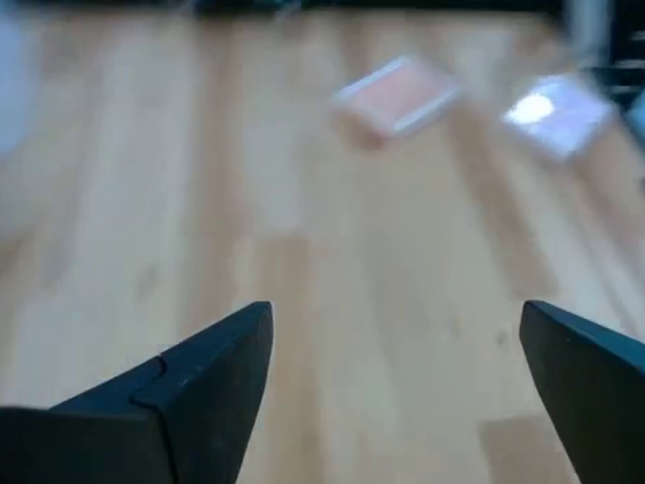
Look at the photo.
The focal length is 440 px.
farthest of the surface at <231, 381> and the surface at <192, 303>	The surface at <192, 303>.
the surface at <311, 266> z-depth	29.7cm.
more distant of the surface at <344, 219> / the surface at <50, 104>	The surface at <50, 104>.
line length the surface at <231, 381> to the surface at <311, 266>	21.7cm.
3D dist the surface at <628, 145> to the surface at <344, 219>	28.2cm.
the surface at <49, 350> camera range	26.3cm.
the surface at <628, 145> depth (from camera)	37.6cm.
